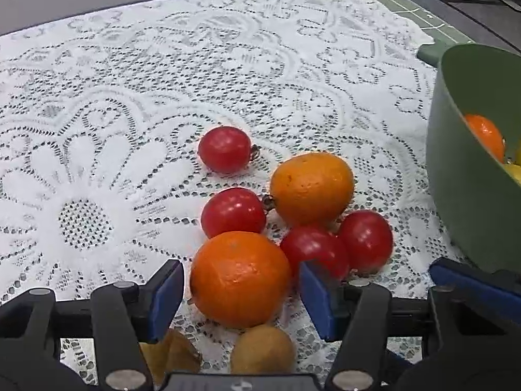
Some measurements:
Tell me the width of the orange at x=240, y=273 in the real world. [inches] Approximately 1.7 in.
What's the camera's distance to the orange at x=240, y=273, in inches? That's 6.0 in.
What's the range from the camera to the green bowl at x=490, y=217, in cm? Around 16.0 cm.
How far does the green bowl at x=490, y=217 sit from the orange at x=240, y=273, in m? 0.124 m or so.
